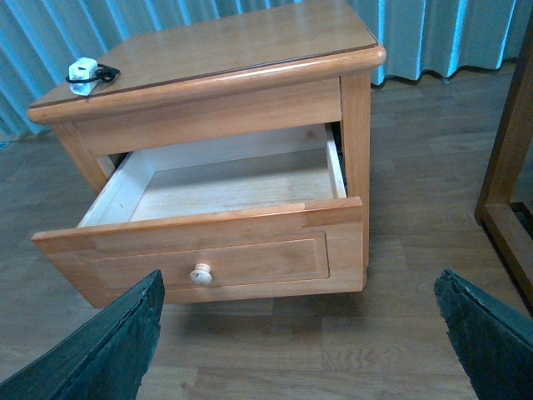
what's the in-plane offset to the charger at x=85, y=72 from the tool tip's line
24 cm to the left and 1 cm up, roughly.
Ignoring left-right and up-down, how far ahead of the fingers along the tool axis is the charger at x=85, y=72?
37 cm from the fingertips.
Along the approach direction, how far must the gripper still advance to reach the drawer at x=208, y=250?
22 cm forward.
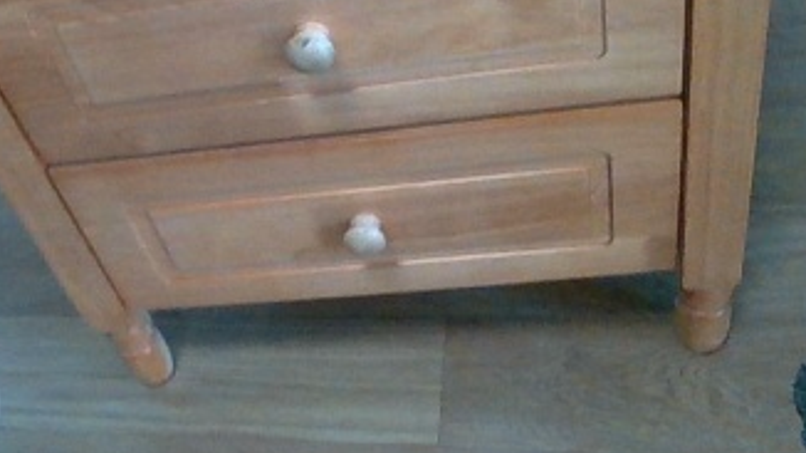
Ignoring left-right and up-down, how far ahead of the fingers along the tool axis is the drawer at x=322, y=3?
38 cm from the fingertips.
